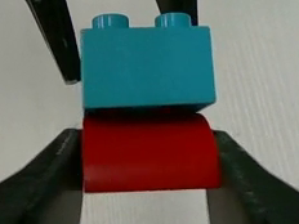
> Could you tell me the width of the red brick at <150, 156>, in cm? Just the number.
1.8
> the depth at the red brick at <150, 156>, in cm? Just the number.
11.6
